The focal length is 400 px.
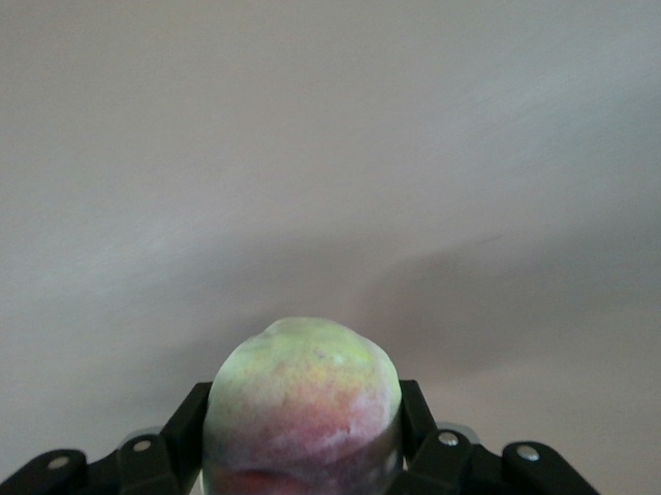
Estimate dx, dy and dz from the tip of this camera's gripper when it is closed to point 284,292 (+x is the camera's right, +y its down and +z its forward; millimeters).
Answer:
(-19, -33, 86)

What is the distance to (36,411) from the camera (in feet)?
0.94

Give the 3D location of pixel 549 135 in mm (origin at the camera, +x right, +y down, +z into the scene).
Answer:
(119, -63, 218)

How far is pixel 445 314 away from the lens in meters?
0.24

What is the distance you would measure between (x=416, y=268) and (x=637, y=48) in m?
0.16

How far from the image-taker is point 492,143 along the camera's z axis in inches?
8.78

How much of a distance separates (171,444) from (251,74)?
0.657 feet

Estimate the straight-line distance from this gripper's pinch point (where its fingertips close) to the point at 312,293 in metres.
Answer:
0.09

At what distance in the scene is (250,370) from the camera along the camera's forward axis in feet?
0.42

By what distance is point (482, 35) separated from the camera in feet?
0.71

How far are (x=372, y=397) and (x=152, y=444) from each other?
0.211 feet

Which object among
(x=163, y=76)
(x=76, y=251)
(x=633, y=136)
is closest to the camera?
(x=633, y=136)

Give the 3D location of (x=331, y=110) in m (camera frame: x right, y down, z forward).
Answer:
(-0.001, -0.081, 0.233)

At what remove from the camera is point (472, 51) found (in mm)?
219

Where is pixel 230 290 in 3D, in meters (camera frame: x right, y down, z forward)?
(-0.065, 0.026, 0.255)

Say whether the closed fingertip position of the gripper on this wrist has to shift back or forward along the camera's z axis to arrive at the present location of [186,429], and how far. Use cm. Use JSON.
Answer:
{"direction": "back", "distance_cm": 4.2}

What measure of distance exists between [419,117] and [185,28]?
150mm

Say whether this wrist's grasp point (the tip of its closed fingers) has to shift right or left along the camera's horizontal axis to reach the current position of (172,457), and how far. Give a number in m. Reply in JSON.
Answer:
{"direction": "left", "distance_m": 0.036}

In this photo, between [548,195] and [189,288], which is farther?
[189,288]

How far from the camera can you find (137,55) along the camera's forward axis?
244 millimetres

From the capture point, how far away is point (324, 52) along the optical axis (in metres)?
0.23

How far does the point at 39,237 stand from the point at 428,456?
0.935 ft

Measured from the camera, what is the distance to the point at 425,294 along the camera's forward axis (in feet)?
0.78

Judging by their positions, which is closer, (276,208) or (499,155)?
(499,155)

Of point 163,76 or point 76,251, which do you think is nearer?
point 163,76

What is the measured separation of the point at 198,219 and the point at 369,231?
0.11 meters

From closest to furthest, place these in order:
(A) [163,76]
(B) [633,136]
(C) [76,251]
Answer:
(B) [633,136], (A) [163,76], (C) [76,251]
